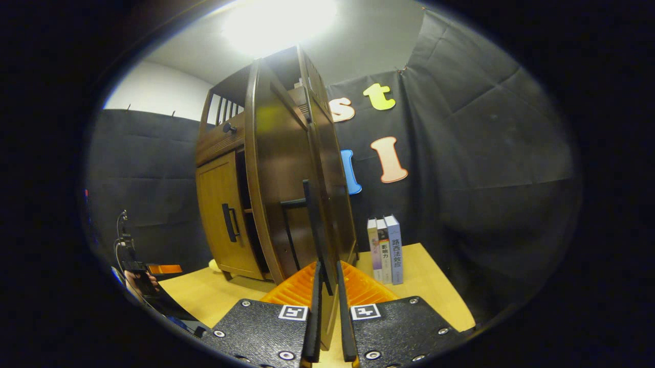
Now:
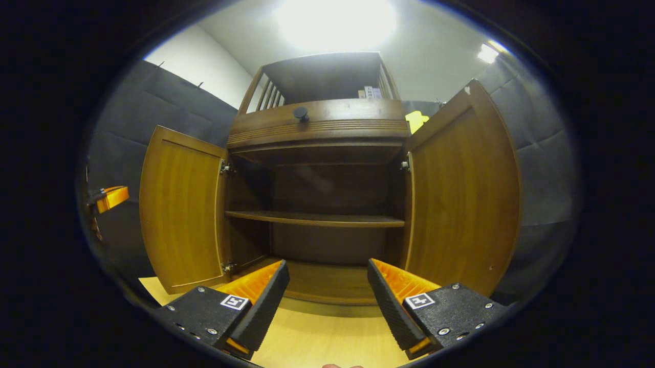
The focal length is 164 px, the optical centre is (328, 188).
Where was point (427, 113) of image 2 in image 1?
[387, 83]
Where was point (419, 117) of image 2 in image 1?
[378, 89]
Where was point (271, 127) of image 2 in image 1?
[217, 142]
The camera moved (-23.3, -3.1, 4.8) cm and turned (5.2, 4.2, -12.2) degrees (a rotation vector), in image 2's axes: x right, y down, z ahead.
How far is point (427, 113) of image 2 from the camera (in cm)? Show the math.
Match in image 1: (387, 83)
Lens distortion: too large to triangulate
Estimated depth ≈ 94.3 cm
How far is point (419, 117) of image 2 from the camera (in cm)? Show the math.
Match in image 1: (378, 89)
Lens distortion: too large to triangulate
Estimated depth ≈ 95.6 cm
